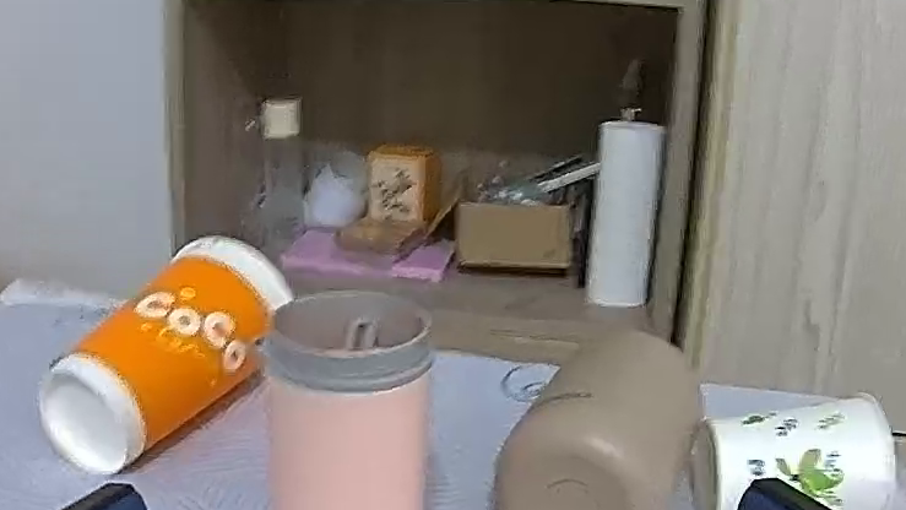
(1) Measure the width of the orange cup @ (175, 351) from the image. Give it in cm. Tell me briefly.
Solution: To grasp the orange cup @ (175, 351), the gripper must open about 6.9 centimetres.
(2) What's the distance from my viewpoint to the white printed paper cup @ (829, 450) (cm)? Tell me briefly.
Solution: The white printed paper cup @ (829, 450) has a depth from the camera of 37.8 centimetres.
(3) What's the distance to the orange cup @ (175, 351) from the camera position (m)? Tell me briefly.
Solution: From where the picture was taken, the orange cup @ (175, 351) is about 0.445 metres away.
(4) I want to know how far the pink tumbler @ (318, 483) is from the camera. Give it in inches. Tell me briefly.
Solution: Relative to the camera, the pink tumbler @ (318, 483) sits at a depth of 12.9 inches.
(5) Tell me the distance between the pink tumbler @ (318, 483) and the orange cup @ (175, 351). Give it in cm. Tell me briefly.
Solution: The 3D distance between the pink tumbler @ (318, 483) and the orange cup @ (175, 351) comes to 15.1 centimetres.
